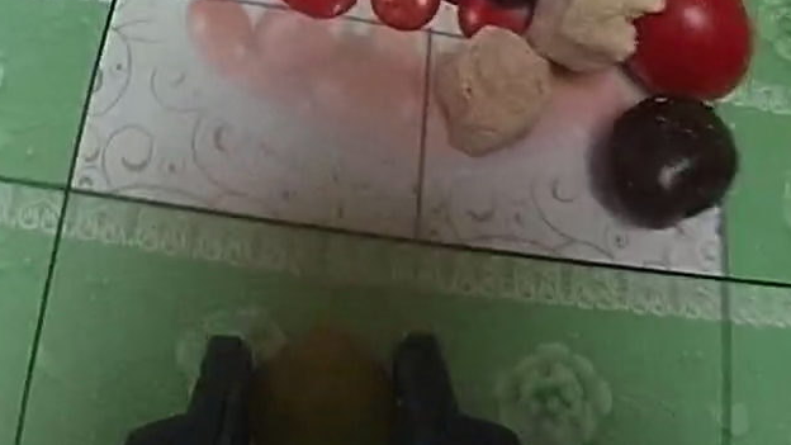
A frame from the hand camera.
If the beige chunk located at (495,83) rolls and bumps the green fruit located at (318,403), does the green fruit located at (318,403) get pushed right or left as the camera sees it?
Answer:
Left.
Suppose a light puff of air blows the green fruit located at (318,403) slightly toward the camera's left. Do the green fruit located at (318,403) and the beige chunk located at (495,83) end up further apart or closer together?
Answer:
Further apart.
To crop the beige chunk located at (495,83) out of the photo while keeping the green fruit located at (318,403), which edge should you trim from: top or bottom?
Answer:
Top.
